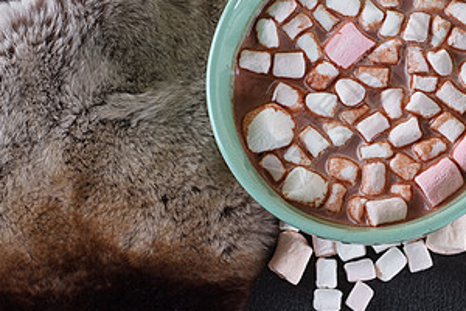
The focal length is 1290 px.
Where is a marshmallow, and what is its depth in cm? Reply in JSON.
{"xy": [291, 257], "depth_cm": 50.3}
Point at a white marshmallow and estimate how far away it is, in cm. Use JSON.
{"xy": [449, 237], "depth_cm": 50.3}
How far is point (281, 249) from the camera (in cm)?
50.4
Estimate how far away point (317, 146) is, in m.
0.431
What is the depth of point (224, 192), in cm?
49.4
